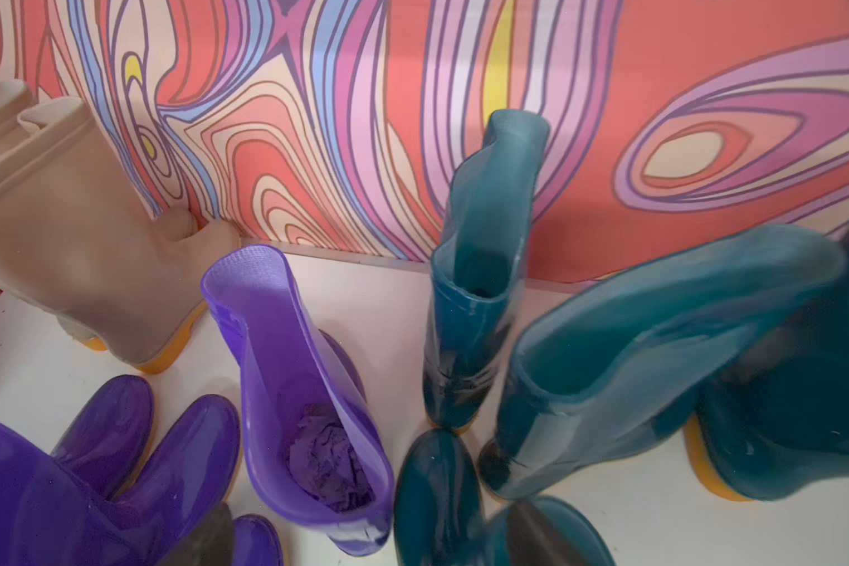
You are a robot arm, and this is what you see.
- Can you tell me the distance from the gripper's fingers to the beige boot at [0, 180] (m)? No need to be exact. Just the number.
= 0.37
